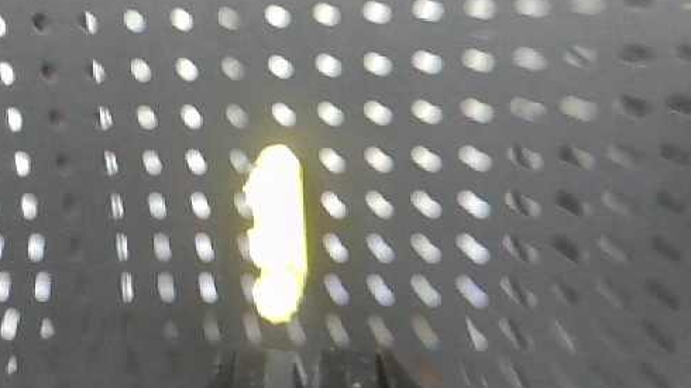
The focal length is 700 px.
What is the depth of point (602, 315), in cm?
23.7
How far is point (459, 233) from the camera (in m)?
0.24
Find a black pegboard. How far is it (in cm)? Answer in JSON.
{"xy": [532, 112], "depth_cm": 22.1}
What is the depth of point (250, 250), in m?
0.25
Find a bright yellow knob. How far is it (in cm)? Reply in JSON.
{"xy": [275, 230], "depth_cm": 22.3}
